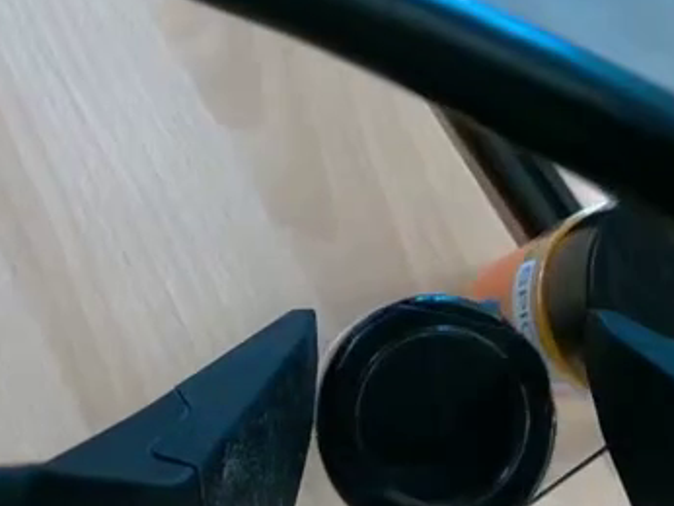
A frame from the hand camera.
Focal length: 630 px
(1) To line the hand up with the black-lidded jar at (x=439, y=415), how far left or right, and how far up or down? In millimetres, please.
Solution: Left 3 mm, down 15 mm
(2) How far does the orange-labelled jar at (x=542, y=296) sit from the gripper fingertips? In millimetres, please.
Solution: Approximately 32 mm
